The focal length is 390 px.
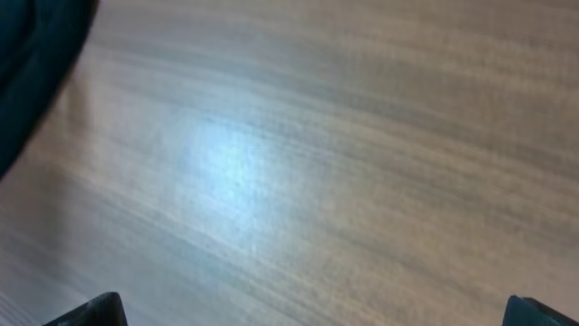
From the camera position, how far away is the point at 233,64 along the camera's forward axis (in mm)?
375

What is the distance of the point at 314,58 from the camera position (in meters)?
0.348

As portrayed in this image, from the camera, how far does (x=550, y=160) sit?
0.257m

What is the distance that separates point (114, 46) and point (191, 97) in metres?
0.128

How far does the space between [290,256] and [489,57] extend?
218 millimetres

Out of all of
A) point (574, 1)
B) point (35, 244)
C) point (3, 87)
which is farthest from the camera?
point (3, 87)

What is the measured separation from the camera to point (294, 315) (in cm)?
28.1

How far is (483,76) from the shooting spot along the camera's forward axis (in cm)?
29.2

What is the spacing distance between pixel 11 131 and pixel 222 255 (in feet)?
0.910

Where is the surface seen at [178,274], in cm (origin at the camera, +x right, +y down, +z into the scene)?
(-8.8, 9.0, 32.2)

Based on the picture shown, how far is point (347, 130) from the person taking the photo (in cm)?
31.5

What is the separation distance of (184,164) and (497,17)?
289 millimetres

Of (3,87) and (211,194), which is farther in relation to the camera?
(3,87)

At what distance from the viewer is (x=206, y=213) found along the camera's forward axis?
332 millimetres

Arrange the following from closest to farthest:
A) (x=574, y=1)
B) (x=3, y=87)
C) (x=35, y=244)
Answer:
(x=574, y=1), (x=35, y=244), (x=3, y=87)

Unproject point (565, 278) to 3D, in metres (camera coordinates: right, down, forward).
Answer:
(0.175, 0.073, 0.232)

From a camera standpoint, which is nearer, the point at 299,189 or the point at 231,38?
the point at 299,189

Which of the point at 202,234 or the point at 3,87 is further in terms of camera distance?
the point at 3,87

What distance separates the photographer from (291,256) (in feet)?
0.971

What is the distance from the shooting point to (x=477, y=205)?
0.864 ft

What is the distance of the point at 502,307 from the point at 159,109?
33.1 centimetres

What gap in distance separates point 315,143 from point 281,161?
32mm

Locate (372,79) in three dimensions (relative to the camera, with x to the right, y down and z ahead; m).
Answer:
(0.069, -0.069, 0.323)
